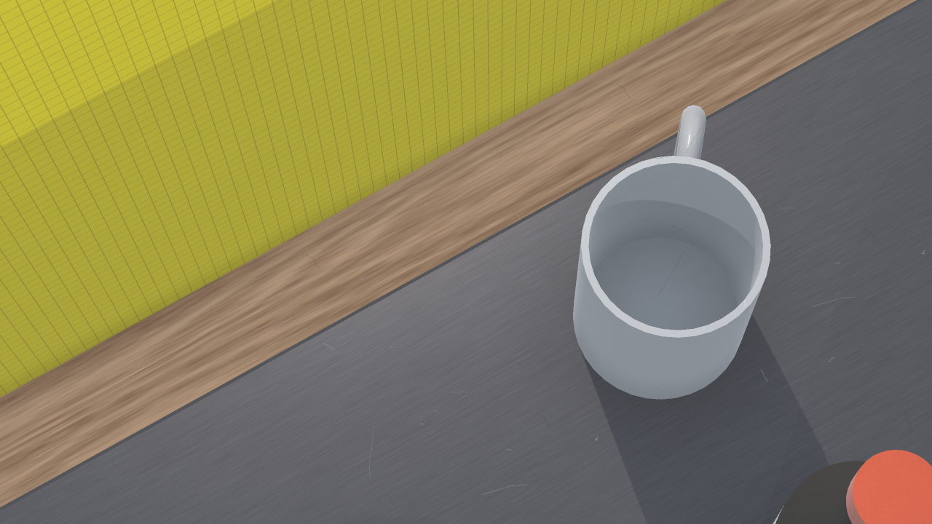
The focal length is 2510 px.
> What's the camera's distance to the mug @ (x=669, y=271)?
Along the camera's viewing axis, the mug @ (x=669, y=271) is 3.6 ft out.
> For this image, determine the depth of the surface at (x=601, y=159).
From the viewpoint of this photo, the surface at (x=601, y=159) is 6.3 ft away.
> What depth would a depth sensor at the camera report for the surface at (x=704, y=342)?
The estimated depth of the surface at (x=704, y=342) from the camera is 3.3 ft.
